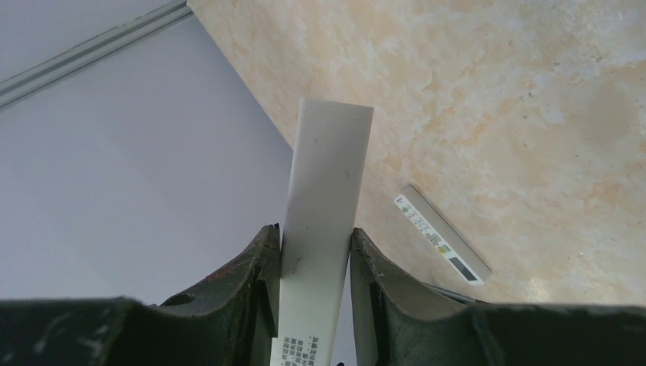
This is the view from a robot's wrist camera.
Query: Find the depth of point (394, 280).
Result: 8.5 centimetres.
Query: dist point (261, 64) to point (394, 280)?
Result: 55.9 centimetres.
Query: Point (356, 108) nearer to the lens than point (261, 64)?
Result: Yes.
